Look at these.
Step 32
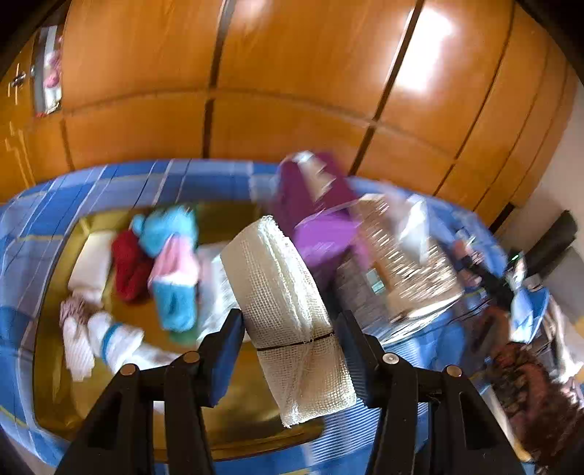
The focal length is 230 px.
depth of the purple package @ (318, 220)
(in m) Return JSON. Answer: {"result_m": 0.179}
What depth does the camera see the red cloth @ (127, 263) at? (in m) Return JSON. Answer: {"result_m": 0.208}
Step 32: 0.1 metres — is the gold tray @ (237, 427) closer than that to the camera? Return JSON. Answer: {"result": false}
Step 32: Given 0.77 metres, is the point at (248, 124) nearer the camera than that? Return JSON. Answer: {"result": true}
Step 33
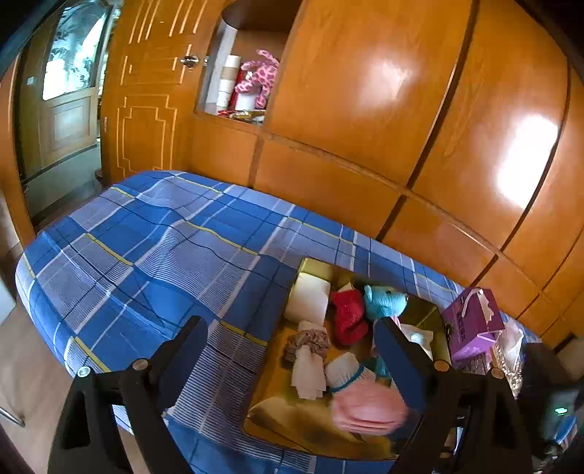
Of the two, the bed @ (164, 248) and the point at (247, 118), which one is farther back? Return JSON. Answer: {"result": "point at (247, 118)"}
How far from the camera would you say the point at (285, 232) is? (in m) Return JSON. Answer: {"result_m": 0.480}
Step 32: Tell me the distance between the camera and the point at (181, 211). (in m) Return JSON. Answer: {"result_m": 0.224}
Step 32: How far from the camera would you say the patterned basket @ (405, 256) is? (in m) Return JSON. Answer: {"result_m": 0.204}
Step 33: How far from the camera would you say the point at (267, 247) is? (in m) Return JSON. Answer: {"result_m": 0.432}
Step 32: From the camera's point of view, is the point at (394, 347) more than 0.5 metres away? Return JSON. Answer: {"result": false}
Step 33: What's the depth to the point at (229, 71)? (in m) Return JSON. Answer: {"result_m": 0.665}
